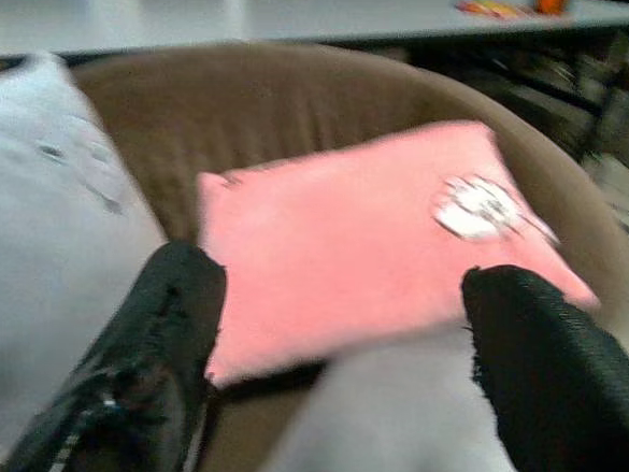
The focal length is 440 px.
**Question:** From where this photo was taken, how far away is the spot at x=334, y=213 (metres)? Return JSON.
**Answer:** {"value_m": 0.441}

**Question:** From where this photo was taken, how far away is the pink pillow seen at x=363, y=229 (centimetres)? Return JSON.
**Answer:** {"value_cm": 42.7}

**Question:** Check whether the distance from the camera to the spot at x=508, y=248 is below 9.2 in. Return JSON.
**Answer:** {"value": false}

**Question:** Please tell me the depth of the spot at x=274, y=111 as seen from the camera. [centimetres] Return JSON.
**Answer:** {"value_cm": 60.7}

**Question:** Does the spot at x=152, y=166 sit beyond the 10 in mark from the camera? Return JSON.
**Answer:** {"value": true}

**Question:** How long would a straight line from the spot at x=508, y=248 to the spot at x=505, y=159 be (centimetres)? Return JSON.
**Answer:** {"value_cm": 21.1}

